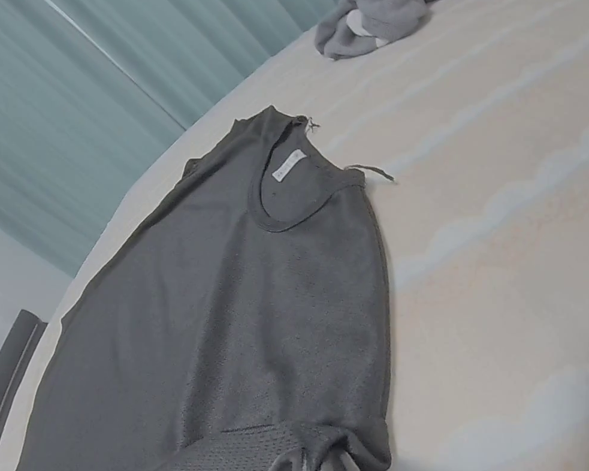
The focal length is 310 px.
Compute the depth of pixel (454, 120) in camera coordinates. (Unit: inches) Its depth is about 6.7 inches.
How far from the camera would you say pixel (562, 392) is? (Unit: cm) 6.0 centimeters, roughly.
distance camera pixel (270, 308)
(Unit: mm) That's 153 millimeters.
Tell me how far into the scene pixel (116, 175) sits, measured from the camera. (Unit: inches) It's 70.4 inches away.
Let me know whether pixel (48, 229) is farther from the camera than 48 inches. Yep.
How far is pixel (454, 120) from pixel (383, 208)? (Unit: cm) Close to 7.5 centimeters.
